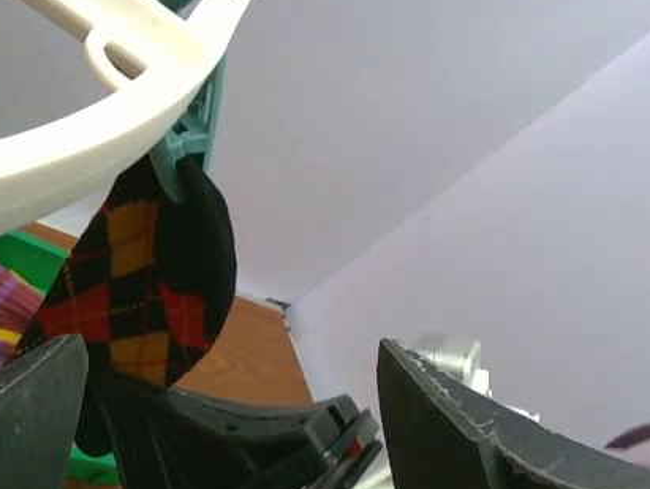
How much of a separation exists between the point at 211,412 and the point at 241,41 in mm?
542

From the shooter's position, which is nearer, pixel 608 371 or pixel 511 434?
pixel 511 434

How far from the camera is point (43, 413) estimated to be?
0.373ft

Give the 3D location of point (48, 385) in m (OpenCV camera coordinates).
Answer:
(-0.055, 0.028, 0.117)

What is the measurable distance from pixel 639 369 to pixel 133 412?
2.426 ft

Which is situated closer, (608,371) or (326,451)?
(326,451)

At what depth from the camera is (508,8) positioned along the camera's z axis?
819 millimetres

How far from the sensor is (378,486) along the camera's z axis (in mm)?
228

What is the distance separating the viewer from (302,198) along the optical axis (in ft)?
3.14

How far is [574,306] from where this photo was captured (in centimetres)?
89.1

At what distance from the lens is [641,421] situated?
80.2 cm

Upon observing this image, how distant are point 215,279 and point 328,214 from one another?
2.602 ft

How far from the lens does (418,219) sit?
1.09 meters

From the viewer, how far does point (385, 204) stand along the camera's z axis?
3.429 feet

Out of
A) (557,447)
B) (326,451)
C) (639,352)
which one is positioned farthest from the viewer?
(639,352)

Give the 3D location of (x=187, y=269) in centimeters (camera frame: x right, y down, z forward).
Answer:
(-5.0, 0.9, 21.9)

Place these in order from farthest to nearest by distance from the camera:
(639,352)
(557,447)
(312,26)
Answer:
(639,352) > (312,26) > (557,447)

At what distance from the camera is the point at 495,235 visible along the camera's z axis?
1.00 meters

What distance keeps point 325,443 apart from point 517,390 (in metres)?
0.73

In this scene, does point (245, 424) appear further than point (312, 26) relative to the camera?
No

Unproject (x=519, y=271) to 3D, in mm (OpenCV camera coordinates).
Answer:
(289, 41, 956)

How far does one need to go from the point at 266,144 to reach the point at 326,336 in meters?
0.42

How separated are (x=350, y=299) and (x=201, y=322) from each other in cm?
89.8
